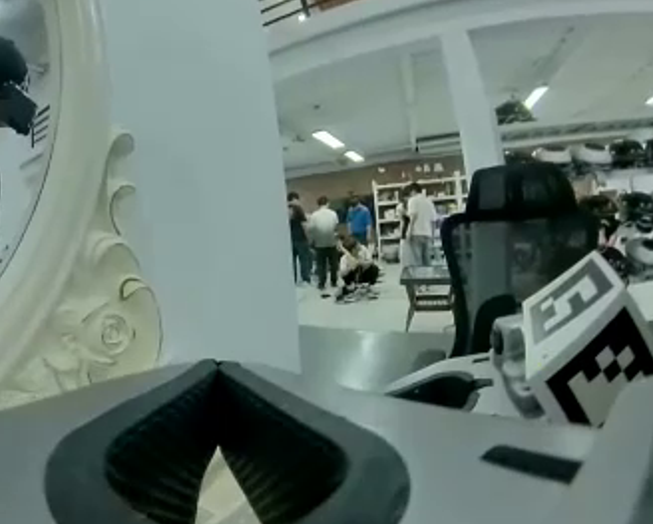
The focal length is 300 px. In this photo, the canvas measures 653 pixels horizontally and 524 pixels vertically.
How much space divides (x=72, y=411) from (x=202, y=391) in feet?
0.132

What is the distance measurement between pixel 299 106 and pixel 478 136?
2084 millimetres

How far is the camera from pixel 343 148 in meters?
4.144

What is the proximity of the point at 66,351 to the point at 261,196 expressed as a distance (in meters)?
0.536

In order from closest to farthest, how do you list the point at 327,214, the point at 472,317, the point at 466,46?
the point at 472,317 < the point at 466,46 < the point at 327,214

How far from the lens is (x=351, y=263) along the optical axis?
4335 mm

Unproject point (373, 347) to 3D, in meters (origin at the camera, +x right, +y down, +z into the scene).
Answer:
(0.388, 0.679, 2.526)

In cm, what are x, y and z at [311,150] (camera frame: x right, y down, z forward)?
(-14.7, -152.4, 405.6)

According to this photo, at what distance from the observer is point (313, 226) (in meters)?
4.194

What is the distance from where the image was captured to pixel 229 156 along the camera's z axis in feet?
1.744

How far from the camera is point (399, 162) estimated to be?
454.8cm

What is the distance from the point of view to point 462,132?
7.363 feet

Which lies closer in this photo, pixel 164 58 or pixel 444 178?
pixel 164 58

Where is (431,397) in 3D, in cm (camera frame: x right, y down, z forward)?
(8.4, 10.3, 23.8)

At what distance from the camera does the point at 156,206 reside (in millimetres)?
336

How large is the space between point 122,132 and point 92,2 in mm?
173

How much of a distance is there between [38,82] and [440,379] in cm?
46.4

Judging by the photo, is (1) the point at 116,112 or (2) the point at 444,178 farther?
(2) the point at 444,178

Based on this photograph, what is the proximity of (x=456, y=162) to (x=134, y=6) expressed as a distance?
4747 mm

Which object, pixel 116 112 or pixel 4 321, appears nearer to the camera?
pixel 4 321

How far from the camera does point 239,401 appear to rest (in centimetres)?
8.8

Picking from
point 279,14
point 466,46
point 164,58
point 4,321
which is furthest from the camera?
point 279,14

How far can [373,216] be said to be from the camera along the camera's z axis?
4.519 metres
